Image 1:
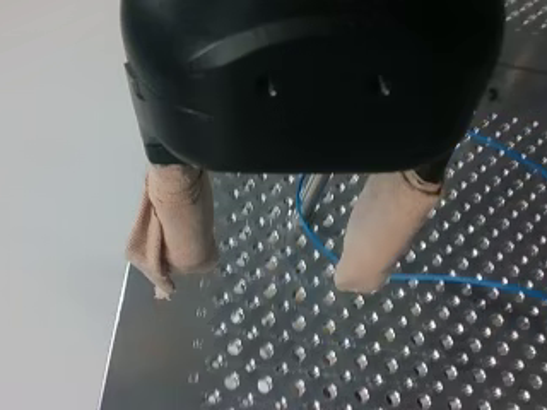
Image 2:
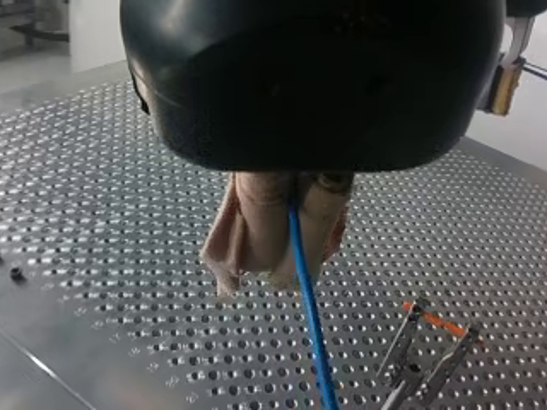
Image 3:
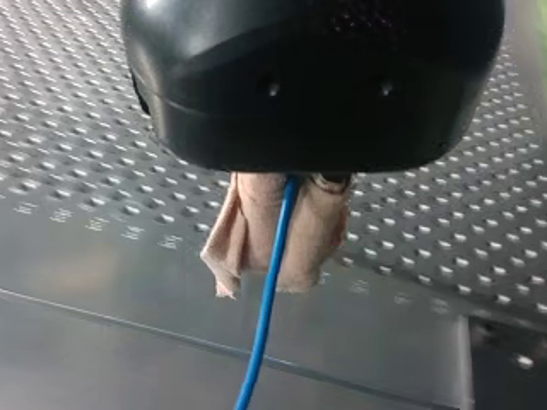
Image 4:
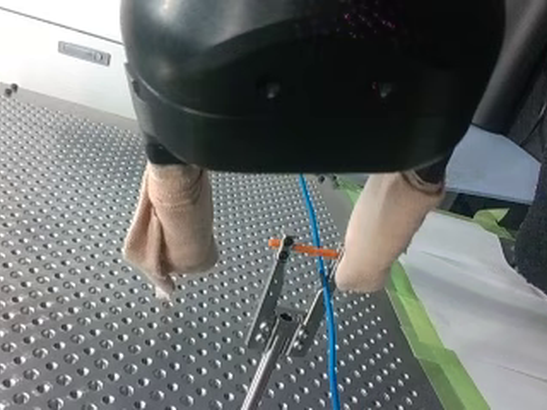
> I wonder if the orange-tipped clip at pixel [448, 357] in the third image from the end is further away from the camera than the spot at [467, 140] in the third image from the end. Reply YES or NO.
NO.
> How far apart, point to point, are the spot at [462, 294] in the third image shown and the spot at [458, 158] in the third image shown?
I'd say 127 mm.
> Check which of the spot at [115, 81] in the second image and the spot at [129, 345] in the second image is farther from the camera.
That would be the spot at [115, 81] in the second image.
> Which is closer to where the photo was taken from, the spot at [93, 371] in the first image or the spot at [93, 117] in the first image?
That's the spot at [93, 371] in the first image.
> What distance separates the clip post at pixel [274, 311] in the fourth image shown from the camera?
244 mm.
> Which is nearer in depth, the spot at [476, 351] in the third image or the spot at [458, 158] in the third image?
The spot at [476, 351] in the third image.
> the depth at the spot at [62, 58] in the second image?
2299 mm.
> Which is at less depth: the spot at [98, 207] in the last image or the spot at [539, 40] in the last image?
the spot at [98, 207] in the last image
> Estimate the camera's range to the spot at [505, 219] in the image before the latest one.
I'd say 317 mm.
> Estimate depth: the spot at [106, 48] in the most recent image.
Roughly 1206 mm from the viewpoint.
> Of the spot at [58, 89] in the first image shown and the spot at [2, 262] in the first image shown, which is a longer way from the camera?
I think the spot at [58, 89] in the first image shown.
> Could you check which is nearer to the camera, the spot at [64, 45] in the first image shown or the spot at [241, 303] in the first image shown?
The spot at [241, 303] in the first image shown is in front.
